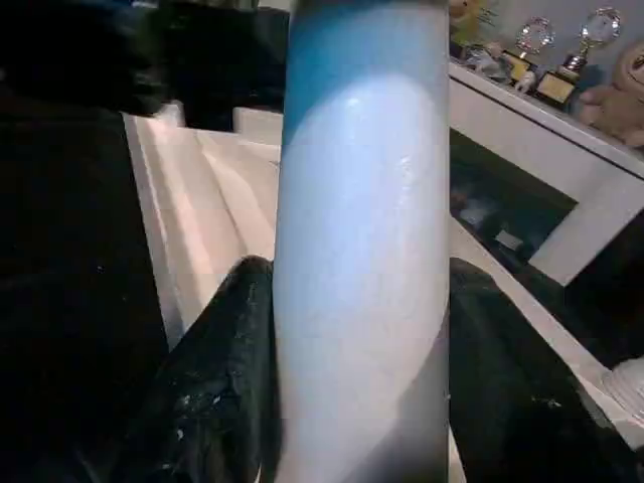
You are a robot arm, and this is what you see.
lens-to-spot at (363, 87) distance	8.6 cm
depth at the spot at (371, 321)	8.2 cm
distance the spot at (367, 211) to the spot at (375, 275)	1.3 cm
measured depth of the spot at (375, 275)	8.2 cm
the spot at (367, 211) z-depth	8.2 cm
